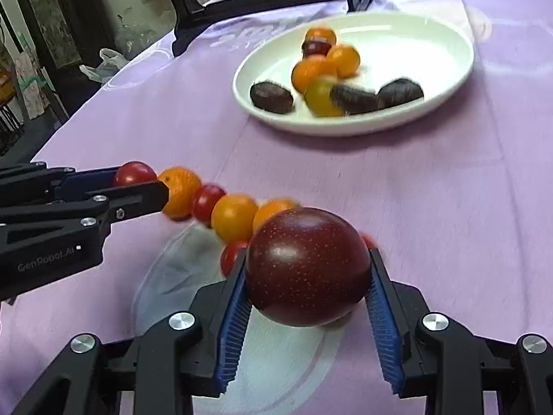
If this photo were turned upside down, would the yellow fruit @ (180, 180) show up to the left or right of the round speckled plum? -> right
Which side of the yellow fruit @ (180, 180), right or left from the camera's view, is farther from the round speckled plum for a hand to reach in? -> left
Suppose the image were accidentally flipped left-to-right. On which side of centre would the white oval plate @ (426, 50) then be, left or right? -> left
